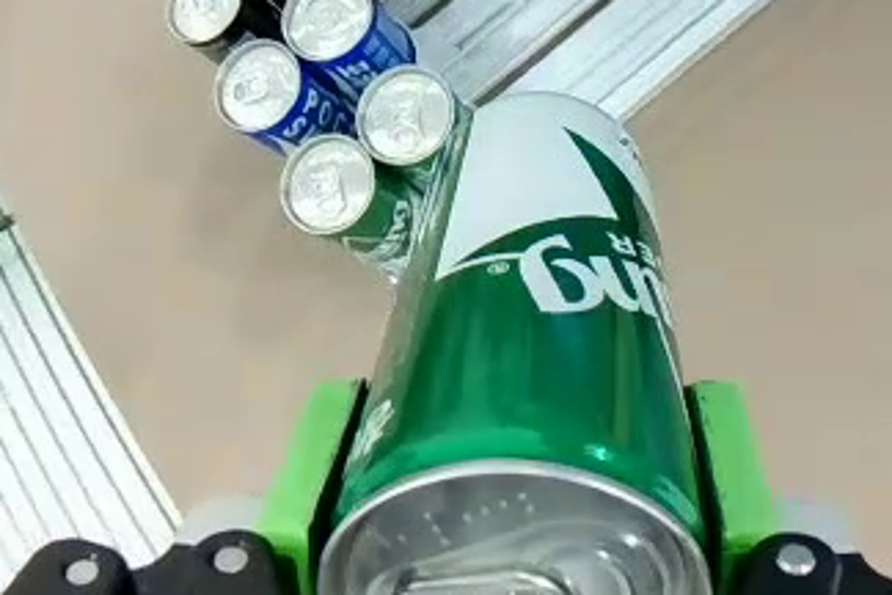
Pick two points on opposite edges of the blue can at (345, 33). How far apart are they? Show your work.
Physical span: about 4.6 cm
Edges: (314, 65), (376, 3)
Apparent span = sqrt((376 - 314)^2 + (65 - 3)^2) = 88 px
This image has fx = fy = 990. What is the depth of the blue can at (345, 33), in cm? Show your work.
Distance from the camera = focal length * physical span / apparent span = 990 * 4.6 / 88 = 51.8 cm
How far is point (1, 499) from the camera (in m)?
0.80
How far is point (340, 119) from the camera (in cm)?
57.0
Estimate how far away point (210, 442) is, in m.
0.62
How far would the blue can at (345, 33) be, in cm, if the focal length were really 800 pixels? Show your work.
Distance from the camera = focal length * physical span / apparent span = 800 * 4.6 / 88 = 41.8 cm
